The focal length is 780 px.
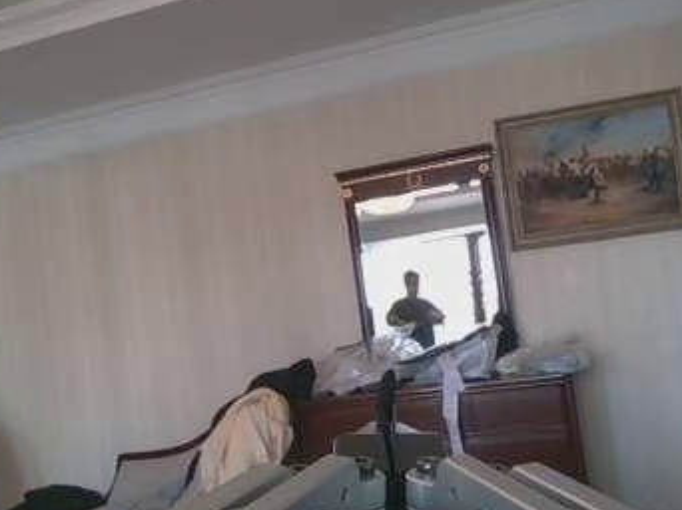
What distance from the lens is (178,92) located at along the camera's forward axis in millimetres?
4125

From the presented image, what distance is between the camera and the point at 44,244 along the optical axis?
4407 mm

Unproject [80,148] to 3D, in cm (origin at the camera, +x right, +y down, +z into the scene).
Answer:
(-144.4, -59.2, 434.6)

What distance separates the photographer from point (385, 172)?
371.6 cm

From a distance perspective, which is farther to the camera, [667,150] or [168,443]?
[168,443]

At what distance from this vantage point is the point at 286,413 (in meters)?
3.21

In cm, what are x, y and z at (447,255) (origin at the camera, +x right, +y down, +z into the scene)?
(49.7, 0.6, 364.8)

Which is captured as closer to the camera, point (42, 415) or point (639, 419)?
point (639, 419)

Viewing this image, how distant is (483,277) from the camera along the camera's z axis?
3597mm

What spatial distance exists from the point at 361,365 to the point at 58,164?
2196mm

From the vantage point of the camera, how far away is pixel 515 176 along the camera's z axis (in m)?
3.59

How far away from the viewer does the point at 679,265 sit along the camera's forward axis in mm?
3383

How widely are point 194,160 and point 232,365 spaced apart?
1.09 metres

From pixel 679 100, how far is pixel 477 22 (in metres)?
0.97

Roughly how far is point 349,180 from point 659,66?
1475 millimetres

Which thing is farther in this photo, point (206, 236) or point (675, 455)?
point (206, 236)

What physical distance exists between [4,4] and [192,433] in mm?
2228

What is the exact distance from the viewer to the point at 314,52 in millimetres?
3859

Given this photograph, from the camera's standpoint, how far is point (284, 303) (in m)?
3.94

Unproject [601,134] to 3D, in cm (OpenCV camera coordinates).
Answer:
(116.2, -53.8, 348.6)

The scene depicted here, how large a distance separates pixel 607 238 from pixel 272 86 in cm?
180.2
